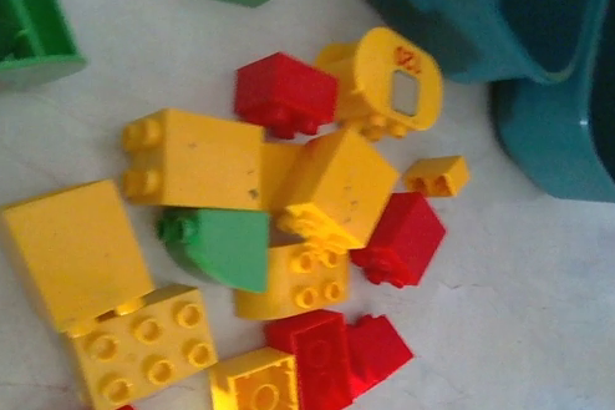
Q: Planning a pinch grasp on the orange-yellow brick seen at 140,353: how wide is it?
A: 29 millimetres, roughly.
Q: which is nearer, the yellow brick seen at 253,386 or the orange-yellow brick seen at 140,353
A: That's the orange-yellow brick.
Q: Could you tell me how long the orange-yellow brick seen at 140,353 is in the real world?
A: I'd put the orange-yellow brick seen at 140,353 at 46 millimetres.
